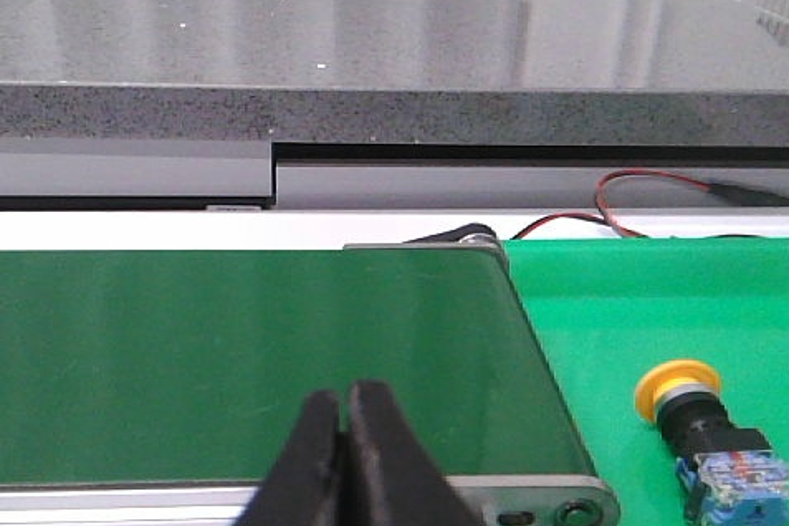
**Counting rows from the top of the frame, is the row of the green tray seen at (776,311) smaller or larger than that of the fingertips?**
Smaller

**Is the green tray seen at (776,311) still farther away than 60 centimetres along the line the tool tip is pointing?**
No

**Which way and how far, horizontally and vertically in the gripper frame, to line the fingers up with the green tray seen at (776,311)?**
Right by 0.25 metres; down by 0.14 metres

